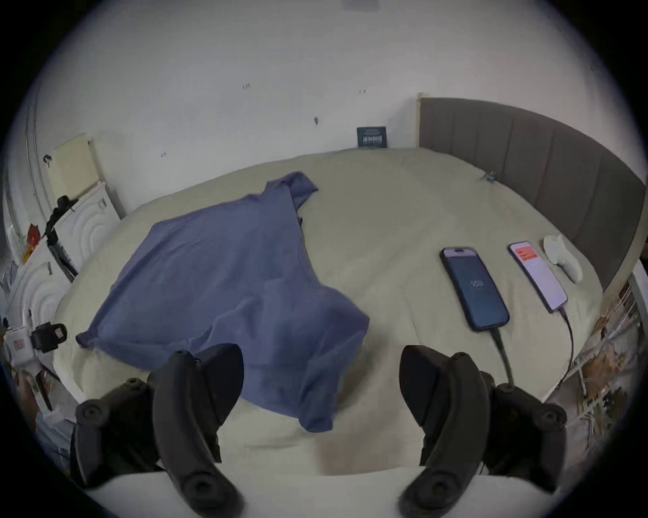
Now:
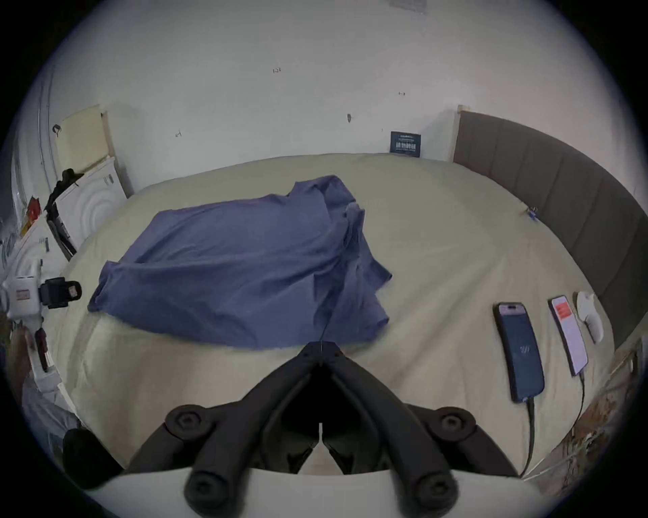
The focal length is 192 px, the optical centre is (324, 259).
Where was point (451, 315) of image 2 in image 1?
[395, 260]
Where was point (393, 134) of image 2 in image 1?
[359, 129]
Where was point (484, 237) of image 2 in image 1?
[435, 201]
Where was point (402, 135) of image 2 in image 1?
[367, 129]
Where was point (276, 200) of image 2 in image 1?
[253, 198]
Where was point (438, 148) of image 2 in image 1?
[403, 136]
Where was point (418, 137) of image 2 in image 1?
[383, 129]
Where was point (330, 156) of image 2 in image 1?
[302, 158]
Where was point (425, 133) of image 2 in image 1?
[389, 124]
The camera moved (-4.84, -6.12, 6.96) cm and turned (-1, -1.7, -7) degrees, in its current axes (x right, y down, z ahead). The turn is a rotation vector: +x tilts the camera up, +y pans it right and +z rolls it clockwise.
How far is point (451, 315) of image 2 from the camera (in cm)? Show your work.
Match in image 1: (395, 260)
Lens distortion: too large to triangulate
Depth ~ 20.5 cm
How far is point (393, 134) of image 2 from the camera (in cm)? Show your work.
Match in image 1: (359, 129)
Lens distortion: too large to triangulate
Depth ~ 82.2 cm
